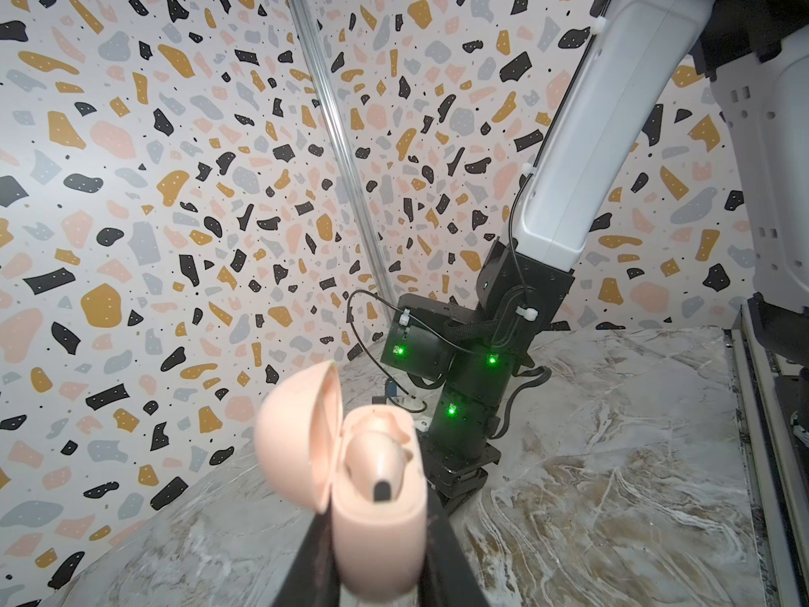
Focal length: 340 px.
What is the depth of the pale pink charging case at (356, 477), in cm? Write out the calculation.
True span ~ 2.8 cm
Edge pixels: (312, 510), (415, 434)
Span in pixels = sqrt((415 - 312)**2 + (510 - 434)**2) = 128 px
Depth = focal length * true span / span in pixels = 340 * 2.8 / 128 = 7.4 cm
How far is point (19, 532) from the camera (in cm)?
47.7
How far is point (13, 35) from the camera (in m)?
0.480
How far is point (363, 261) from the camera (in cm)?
98.2
